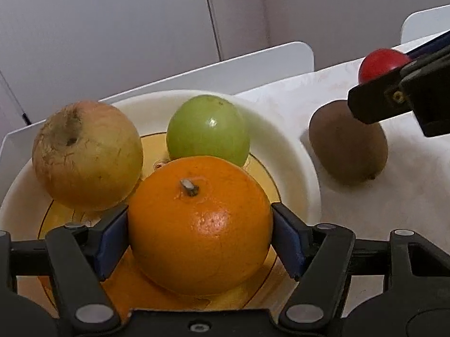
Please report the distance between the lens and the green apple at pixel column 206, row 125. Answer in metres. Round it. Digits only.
0.21
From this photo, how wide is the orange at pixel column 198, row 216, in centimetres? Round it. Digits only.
5
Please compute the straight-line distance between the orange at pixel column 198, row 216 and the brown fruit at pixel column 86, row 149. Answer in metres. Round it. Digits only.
0.10
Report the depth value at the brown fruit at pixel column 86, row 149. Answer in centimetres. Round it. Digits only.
20
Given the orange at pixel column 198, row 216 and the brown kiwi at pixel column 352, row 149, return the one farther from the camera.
brown kiwi
